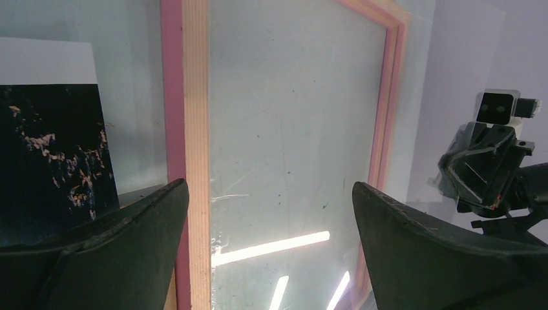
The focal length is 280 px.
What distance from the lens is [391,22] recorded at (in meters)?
0.354

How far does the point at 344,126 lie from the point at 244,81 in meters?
0.163

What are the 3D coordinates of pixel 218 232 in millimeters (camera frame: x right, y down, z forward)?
(-42, 56, 203)

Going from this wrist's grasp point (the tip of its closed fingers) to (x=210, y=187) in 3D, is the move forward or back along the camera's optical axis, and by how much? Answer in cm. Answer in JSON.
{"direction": "forward", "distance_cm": 3.9}

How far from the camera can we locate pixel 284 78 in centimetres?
22.6

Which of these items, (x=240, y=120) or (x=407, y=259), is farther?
(x=240, y=120)

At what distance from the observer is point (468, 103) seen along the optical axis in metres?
0.560

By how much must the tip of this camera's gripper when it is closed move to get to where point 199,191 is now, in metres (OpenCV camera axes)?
(-0.045, 0.004, 0.021)

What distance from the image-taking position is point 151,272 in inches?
3.88

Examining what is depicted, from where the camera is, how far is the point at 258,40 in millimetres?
197

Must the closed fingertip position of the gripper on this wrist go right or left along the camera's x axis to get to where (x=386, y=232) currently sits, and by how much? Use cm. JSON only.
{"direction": "right", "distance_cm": 4.3}

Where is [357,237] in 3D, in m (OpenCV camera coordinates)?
(0.125, 0.126, 0.424)

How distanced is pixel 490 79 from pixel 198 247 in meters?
0.622

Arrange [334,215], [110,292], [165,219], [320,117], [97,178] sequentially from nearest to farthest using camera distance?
1. [110,292]
2. [165,219]
3. [97,178]
4. [320,117]
5. [334,215]

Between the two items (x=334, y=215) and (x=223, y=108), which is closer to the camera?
(x=223, y=108)

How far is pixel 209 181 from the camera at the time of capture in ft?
0.607

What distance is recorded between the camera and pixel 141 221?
93 millimetres

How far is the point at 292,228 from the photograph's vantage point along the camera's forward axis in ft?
0.917

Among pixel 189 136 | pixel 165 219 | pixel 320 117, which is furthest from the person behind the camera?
pixel 320 117

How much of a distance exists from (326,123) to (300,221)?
0.346ft

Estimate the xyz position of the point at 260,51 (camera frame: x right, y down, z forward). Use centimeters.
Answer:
(-1.1, -7.5, 19.9)

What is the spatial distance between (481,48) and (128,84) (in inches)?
25.21

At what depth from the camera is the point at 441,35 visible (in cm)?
56.8

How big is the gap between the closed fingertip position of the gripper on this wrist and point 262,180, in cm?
8.1

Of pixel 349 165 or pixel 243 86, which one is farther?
pixel 349 165

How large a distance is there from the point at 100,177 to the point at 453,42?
0.661 metres

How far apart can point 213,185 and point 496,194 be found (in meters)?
0.312
